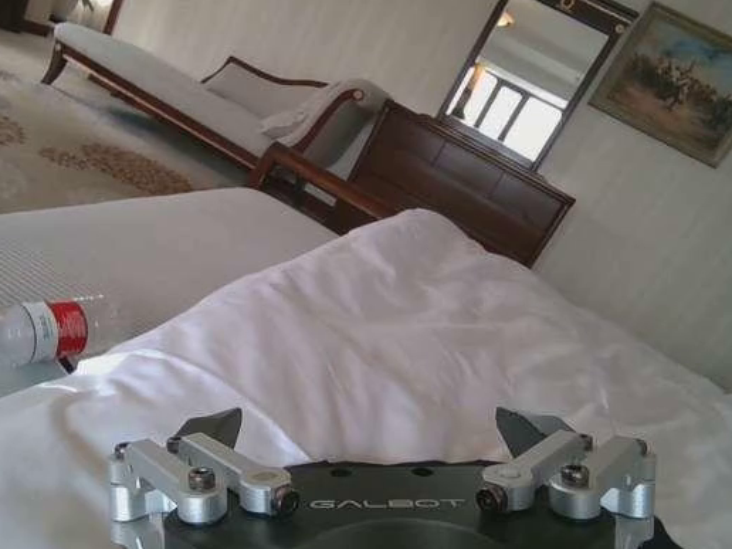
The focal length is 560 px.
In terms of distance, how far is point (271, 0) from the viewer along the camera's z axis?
12.021ft

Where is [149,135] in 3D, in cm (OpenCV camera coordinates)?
(-133.9, -86.0, 342.0)

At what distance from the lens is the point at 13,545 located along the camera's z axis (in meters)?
0.213

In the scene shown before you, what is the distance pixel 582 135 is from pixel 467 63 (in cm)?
81.3

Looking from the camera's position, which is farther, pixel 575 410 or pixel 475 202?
pixel 475 202

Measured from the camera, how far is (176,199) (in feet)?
4.256

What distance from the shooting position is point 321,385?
0.432 m

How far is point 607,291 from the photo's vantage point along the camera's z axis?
3539 mm

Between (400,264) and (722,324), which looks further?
(722,324)

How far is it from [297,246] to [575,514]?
4.337ft

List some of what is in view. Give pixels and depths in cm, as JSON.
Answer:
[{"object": "plastic bottle", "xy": [4, 334], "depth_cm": 52.3}]

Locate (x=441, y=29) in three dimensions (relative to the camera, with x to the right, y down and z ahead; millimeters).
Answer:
(461, -1498, 3474)

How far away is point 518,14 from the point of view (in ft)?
10.956

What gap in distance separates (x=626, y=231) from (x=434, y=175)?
1.257 meters

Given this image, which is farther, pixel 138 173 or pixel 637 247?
pixel 637 247

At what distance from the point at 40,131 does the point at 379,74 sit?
2013mm

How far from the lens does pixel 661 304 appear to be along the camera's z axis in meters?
3.482

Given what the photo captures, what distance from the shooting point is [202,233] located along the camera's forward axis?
1.182 meters
